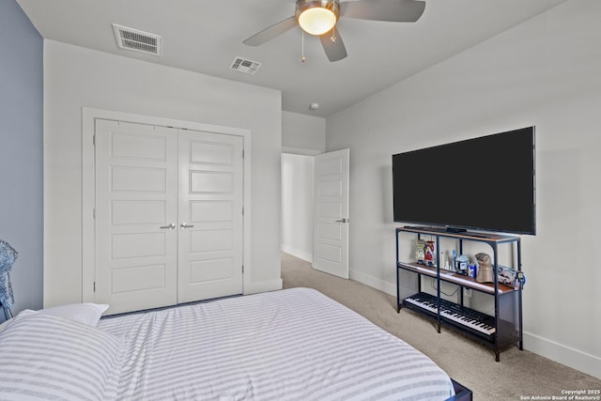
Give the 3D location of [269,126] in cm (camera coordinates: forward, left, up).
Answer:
(375, 43, 102)

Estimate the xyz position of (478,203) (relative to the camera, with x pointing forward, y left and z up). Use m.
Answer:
(2.41, -1.57, -0.02)

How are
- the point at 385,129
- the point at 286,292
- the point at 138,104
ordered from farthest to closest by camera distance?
1. the point at 385,129
2. the point at 138,104
3. the point at 286,292

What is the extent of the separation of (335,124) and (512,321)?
3.57 m

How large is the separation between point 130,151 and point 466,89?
360 cm

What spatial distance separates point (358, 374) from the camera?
108cm

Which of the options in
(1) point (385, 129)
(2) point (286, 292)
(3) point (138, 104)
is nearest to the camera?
(2) point (286, 292)

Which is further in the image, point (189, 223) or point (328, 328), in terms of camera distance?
point (189, 223)

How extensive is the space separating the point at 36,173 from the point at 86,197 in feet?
1.47

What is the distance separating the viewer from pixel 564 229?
2.09m

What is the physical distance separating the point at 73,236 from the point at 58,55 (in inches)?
70.5

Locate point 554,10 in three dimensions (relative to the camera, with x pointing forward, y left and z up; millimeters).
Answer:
(2143, -1991, 1487)

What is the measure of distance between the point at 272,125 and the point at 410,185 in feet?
6.45

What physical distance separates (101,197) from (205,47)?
1.89 meters

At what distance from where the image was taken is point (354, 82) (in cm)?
351

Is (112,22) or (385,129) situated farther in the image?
(385,129)

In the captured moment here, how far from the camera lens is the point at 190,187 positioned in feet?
10.8

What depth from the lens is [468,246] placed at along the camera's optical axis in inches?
108

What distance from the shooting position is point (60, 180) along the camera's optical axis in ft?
8.85

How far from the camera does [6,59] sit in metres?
1.96

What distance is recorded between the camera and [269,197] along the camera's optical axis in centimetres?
376

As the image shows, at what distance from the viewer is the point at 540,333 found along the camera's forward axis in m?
2.23

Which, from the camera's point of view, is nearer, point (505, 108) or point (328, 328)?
point (328, 328)
